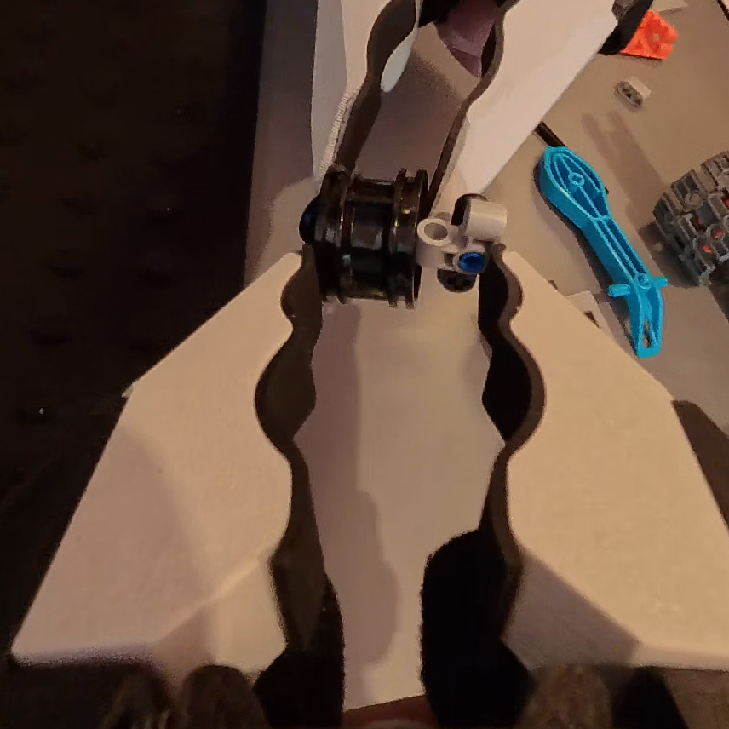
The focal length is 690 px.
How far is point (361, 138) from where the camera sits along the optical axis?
15.4 centimetres

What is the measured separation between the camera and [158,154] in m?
0.218

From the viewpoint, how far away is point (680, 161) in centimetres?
31.8

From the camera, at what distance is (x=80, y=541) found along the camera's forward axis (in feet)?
0.247

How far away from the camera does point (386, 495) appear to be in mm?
214

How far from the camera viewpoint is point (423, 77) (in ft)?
0.962

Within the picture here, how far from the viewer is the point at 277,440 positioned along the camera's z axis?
0.091m

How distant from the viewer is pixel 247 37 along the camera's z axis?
252mm

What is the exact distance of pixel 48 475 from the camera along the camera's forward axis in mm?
83
